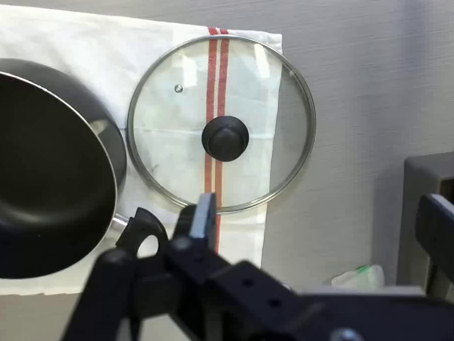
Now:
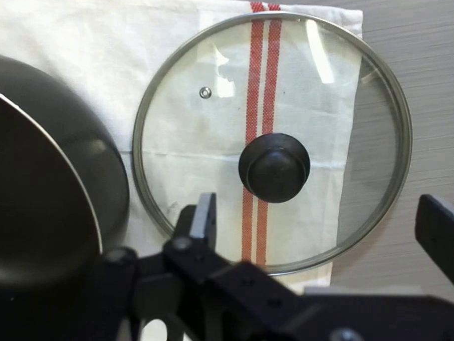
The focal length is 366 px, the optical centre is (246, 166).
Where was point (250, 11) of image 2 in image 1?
[208, 34]
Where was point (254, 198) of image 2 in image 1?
[213, 160]
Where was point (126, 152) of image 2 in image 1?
[123, 129]
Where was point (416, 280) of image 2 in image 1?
[323, 214]
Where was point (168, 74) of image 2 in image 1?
[152, 75]
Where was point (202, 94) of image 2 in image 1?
[176, 89]
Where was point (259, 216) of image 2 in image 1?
[216, 172]
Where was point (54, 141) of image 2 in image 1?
[87, 123]
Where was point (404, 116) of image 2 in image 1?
[310, 103]
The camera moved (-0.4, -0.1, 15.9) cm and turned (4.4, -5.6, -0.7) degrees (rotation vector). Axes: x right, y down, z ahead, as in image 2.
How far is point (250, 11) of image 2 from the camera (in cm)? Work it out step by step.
Match in image 1: (208, 34)
Lens distortion: small
Corrected for the turn = (208, 34) rotated by (-4.4, 5.6, 0.7) degrees = (246, 65)
Shift in y = 65 - 11 = 54 px
Pixels from centre = 65 - 166 = -101 px
Depth = (focal length * move down - pixels from centre * move ahead) / shift = (366 * (-0.1) - (-101) * 15.9) / 54 = (-36.6 - (-1605.9)) / 54 = 1569.3 / 54 = 29.1 cm
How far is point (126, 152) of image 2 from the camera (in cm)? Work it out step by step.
Match in image 1: (123, 129)
Lens distortion: small
Corrected for the turn = (123, 129) rotated by (-4.4, 5.6, 0.7) degrees = (162, 157)
Shift in x = 162 - 126 = 36 px
Pixels from centre = 162 - 246 = -84 px
Depth = (focal length * move right - pixels from centre * move ahead) / shift = (366 * (-0.4) - (-84) * 15.9) / 36 = (-146.4 - (-1335.6)) / 36 = 1189.2 / 36 = 33.0 cm
